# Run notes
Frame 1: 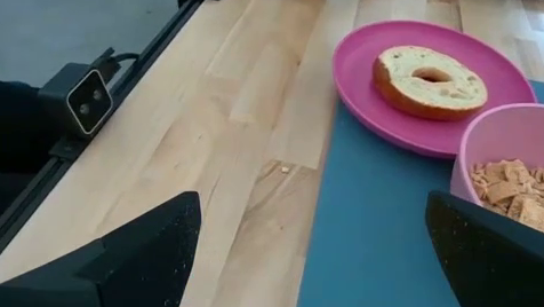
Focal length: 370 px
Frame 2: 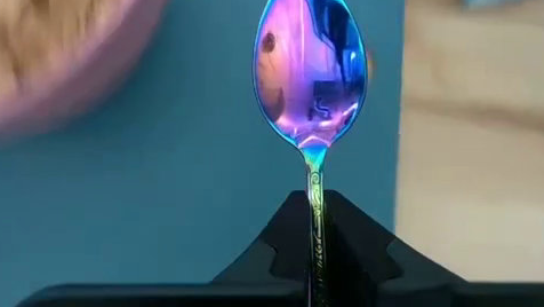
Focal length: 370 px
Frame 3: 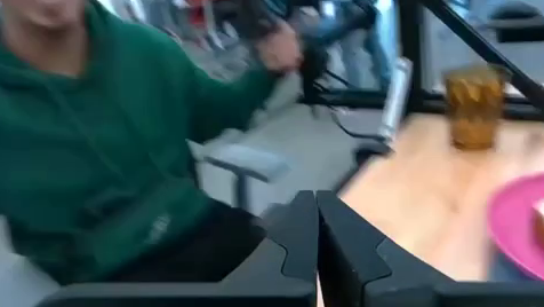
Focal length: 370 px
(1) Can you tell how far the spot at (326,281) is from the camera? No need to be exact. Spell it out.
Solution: eighty-six millimetres
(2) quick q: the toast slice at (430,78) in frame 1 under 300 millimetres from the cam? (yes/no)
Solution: no
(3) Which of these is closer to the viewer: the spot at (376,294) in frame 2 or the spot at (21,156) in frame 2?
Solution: the spot at (376,294) in frame 2
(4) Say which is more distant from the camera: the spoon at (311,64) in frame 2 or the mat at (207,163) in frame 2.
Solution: the mat
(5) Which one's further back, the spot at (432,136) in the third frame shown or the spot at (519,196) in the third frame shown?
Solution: the spot at (432,136) in the third frame shown
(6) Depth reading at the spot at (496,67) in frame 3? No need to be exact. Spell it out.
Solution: five hundred twenty-seven millimetres
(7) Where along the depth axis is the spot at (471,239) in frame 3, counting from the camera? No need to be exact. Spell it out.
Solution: three hundred ninety-eight millimetres
